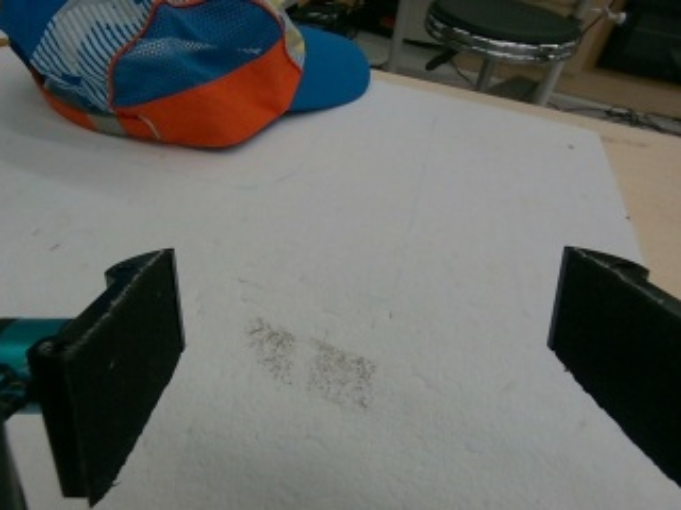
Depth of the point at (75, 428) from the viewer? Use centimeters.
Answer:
6.1 centimeters
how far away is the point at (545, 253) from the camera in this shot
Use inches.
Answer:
9.5 inches
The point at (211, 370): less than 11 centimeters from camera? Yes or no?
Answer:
No
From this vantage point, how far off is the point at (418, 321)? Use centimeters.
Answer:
19.3 centimeters
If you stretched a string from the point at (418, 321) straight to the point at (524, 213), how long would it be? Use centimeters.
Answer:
11.6 centimeters
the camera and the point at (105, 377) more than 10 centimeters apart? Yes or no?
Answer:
No
